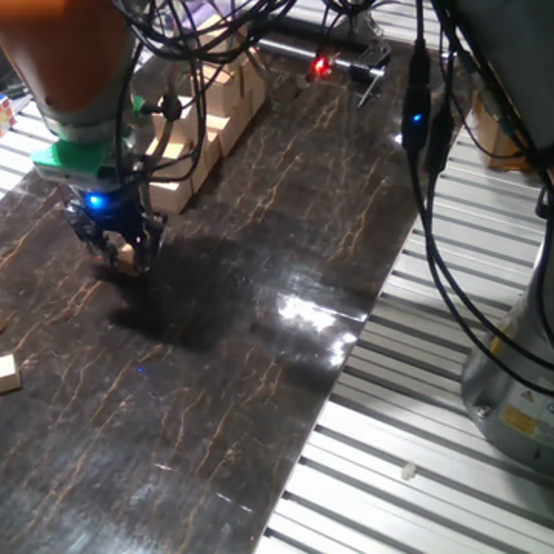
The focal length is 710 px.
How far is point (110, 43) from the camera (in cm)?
67.7
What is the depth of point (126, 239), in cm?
90.6
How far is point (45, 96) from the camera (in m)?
0.704
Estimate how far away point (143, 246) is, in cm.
92.5
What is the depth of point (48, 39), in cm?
64.0
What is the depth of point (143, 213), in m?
0.889
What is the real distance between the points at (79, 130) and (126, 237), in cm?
19.5
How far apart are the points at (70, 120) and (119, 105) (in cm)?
5.4
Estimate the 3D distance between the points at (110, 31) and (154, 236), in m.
0.287
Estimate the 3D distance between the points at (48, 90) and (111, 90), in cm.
6.2
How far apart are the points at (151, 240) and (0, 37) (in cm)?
31.7
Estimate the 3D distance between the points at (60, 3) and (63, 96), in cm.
10.1
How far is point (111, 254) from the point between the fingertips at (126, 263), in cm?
2.4
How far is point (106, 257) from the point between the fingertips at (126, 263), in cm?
3.0
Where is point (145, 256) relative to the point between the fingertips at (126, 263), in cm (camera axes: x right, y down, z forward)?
3.0, -1.0, -3.3
